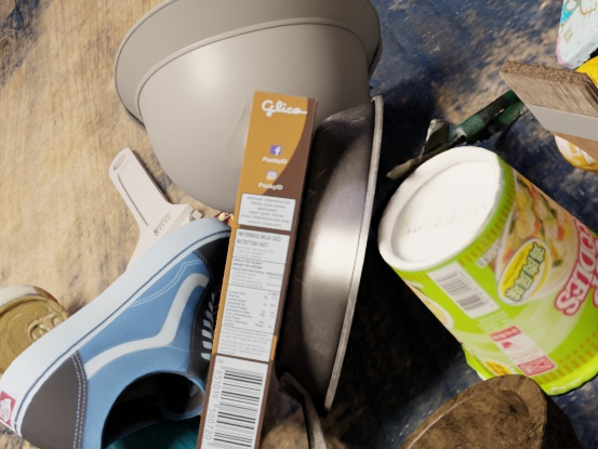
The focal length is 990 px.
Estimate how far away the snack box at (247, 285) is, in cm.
74.6
